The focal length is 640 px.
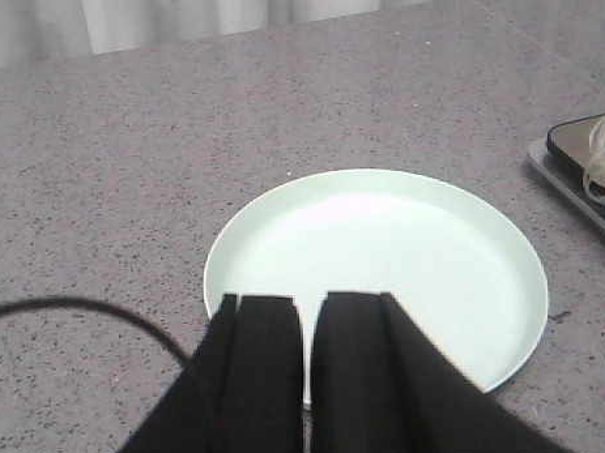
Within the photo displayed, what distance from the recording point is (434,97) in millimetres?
531

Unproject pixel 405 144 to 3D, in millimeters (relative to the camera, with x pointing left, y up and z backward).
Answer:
(-78, 62, -479)

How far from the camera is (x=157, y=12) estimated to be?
0.642 meters

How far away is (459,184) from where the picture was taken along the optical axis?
437 millimetres

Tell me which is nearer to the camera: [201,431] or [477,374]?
[201,431]

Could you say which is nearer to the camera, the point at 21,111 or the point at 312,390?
the point at 312,390

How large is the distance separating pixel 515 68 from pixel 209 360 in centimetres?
53.9

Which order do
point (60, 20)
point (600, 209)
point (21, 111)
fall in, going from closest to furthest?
point (600, 209), point (21, 111), point (60, 20)

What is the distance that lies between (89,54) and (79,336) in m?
0.375

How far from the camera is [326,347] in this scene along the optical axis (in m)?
0.101

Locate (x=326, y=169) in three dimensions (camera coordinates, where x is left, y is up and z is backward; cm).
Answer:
(-1.7, 4.1, -45.7)

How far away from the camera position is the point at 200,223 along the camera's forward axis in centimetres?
41.5

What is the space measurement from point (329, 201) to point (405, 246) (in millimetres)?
60

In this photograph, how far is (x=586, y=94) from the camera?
527 mm

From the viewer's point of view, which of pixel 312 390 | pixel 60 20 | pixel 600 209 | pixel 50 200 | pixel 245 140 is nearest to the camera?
pixel 312 390

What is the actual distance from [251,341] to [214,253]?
10.56 inches

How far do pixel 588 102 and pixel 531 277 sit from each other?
0.783 ft

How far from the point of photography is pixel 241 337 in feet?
0.327

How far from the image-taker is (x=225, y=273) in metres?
0.364

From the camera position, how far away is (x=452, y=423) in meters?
0.076

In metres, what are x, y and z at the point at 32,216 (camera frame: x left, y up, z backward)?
(0.178, 0.007, -0.426)

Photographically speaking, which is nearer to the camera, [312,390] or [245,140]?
[312,390]

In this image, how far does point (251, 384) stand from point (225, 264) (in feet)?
0.920
